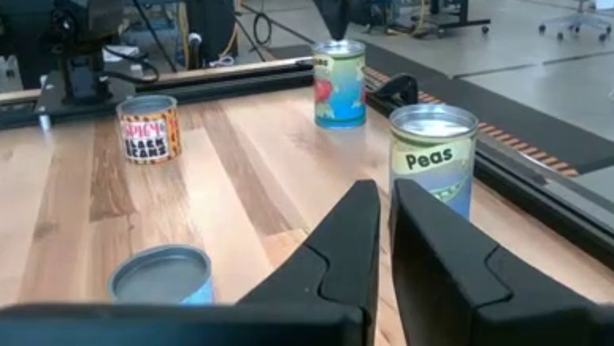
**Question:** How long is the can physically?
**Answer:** I'd say 11.0 cm.

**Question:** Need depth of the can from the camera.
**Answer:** Looks like 63.8 cm.

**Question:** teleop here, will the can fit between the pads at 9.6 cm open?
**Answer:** Yes.

